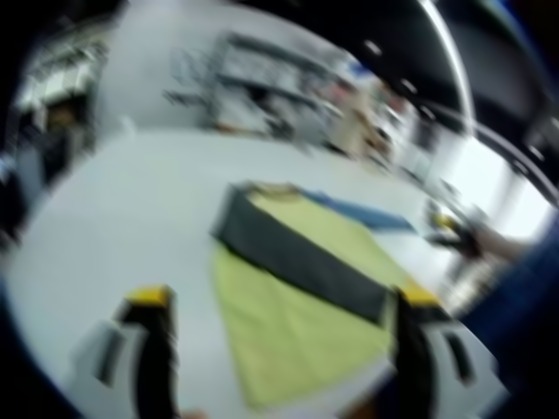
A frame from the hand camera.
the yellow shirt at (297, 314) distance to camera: 204 mm
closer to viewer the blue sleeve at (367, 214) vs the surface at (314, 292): The surface at (314, 292)
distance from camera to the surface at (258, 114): 1711 mm
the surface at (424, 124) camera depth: 1522 mm
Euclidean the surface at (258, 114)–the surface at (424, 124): 1903 mm
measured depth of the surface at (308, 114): 2996 mm
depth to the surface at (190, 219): 300 mm
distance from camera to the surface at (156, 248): 222 mm
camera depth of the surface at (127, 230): 223 mm
